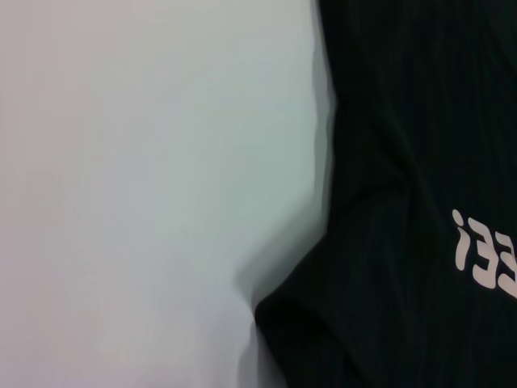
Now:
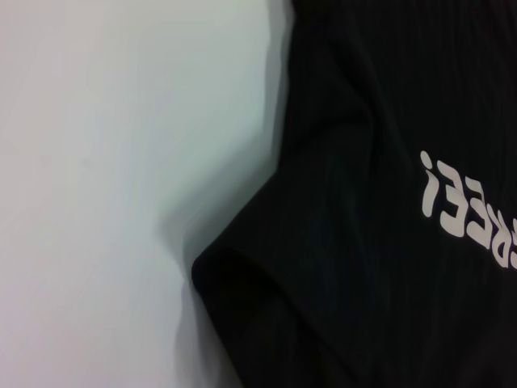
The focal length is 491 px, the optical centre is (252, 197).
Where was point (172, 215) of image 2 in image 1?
[244, 270]
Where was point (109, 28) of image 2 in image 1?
[196, 121]
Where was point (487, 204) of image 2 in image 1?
[516, 257]
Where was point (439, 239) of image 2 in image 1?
[472, 291]
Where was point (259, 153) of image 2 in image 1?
[311, 216]
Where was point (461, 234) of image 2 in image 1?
[493, 286]
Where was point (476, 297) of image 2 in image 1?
[509, 346]
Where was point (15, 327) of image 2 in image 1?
[134, 360]
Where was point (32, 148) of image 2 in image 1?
[144, 219]
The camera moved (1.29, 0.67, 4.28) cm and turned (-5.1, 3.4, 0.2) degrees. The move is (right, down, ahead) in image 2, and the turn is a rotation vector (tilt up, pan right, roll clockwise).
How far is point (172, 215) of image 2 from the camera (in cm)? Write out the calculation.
In image 1: (244, 270)
Lens distortion: small
Corrected for the turn = (244, 270) rotated by (5.1, -3.4, -0.2) degrees = (215, 226)
Shift in x = 215 - 172 = 43 px
Pixels from centre = 215 - 252 = -37 px
Depth = (focal length * move right - pixels from centre * move ahead) / shift = (491 * 1.29 - (-37) * 4.28) / 43 = (633.39 - (-158.36)) / 43 = 791.75 / 43 = 18.4 cm
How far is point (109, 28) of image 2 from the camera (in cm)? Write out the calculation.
In image 1: (196, 121)
Lens distortion: small
Corrected for the turn = (196, 121) rotated by (5.1, -3.4, -0.2) degrees = (165, 75)
Shift in x = 165 - 109 = 56 px
Pixels from centre = 165 - 252 = -87 px
Depth = (focal length * move right - pixels from centre * move ahead) / shift = (491 * 1.29 - (-87) * 4.28) / 56 = (633.39 - (-372.36)) / 56 = 1005.75 / 56 = 18.0 cm
